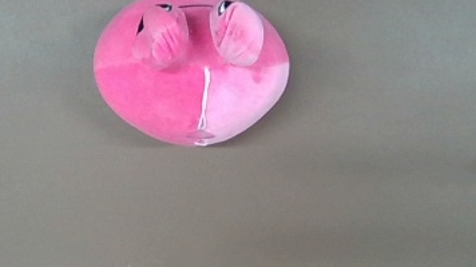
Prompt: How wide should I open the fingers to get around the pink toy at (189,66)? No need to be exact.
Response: 16 centimeters.

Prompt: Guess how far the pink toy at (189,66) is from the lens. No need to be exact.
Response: 44 centimeters.

